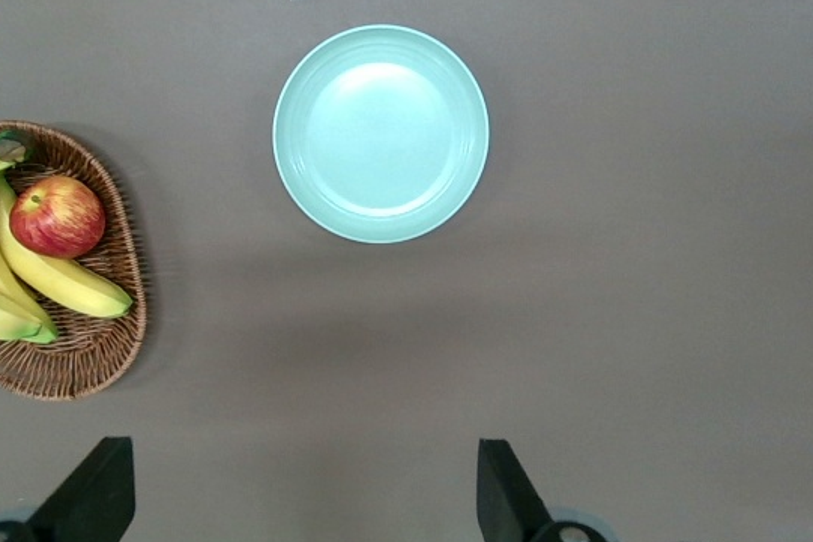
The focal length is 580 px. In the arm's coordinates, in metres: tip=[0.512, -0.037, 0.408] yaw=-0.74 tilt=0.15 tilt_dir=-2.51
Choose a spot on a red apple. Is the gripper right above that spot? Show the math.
Red apple: pixel (57, 215)
Spot straight below the gripper: (345, 197)
Error right in the image ≈ -0.250 m
Error up in the image ≈ -0.001 m
Image right, in the arm's axes = (cos(yaw), sin(yaw)) = (cos(-0.74), sin(-0.74)) = (0.738, -0.674)
Image up, in the arm's axes = (-sin(yaw), cos(yaw)) = (0.674, 0.738)
Move = error right * image right + error up * image up = -0.250 * (0.738, -0.674) + (-0.001) * (0.674, 0.738) = (-0.185, 0.168) m
New position = tip + move = (0.512, -0.037) + (-0.185, 0.168) = (0.327, 0.131) m
Distance to move = sqrt((-0.185)^2 + 0.168^2) = 0.250 m
Lined up (within 0.02 m)? 0.250 >= 0.02, so no
